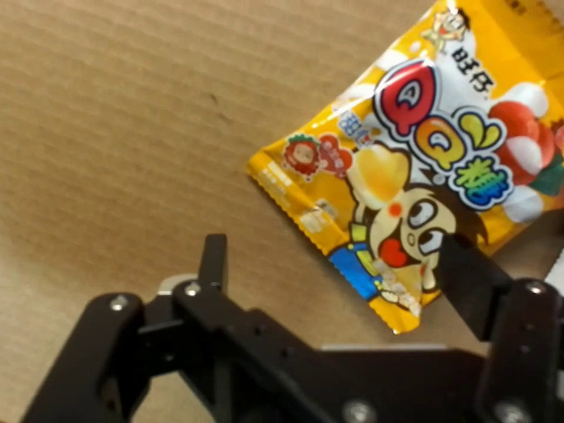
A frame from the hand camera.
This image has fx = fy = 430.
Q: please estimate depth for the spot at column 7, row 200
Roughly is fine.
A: ~7 in
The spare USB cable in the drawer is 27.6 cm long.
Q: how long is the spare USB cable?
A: The spare USB cable is 27.6 cm long.
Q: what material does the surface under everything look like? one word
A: Cardboard
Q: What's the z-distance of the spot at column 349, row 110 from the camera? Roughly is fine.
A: ~6 in
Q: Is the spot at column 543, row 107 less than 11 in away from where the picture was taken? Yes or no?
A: yes
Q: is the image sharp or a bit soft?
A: It's a bit soft, with slight blur and grain.
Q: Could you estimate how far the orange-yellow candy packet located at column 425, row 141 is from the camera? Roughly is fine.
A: ~6 in
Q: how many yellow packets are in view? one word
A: One
